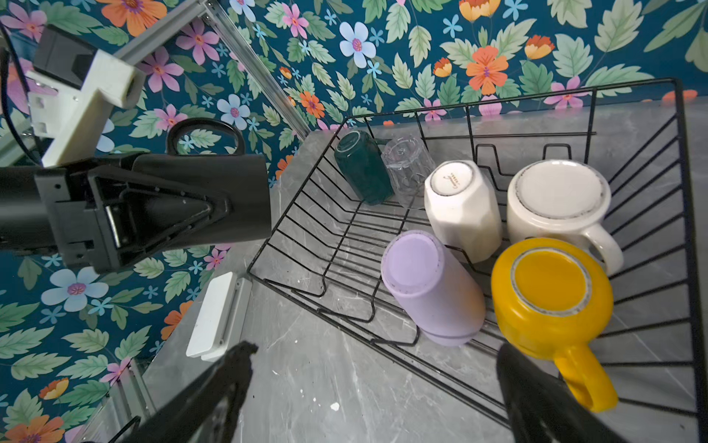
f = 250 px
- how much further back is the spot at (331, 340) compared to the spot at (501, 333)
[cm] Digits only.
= 9.2
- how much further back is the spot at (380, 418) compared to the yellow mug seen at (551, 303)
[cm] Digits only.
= 11.8
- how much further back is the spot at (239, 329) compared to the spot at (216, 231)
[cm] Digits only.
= 26.2
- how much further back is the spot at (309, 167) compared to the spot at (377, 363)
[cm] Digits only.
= 36.2
